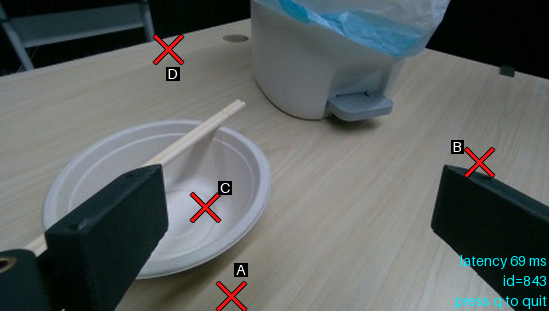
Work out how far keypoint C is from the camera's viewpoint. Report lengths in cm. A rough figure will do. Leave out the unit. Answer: 22
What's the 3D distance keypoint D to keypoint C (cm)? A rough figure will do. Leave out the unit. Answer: 36
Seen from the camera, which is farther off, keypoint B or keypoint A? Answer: keypoint B
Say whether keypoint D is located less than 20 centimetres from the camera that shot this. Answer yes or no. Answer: No.
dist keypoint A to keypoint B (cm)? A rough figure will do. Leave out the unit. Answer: 27
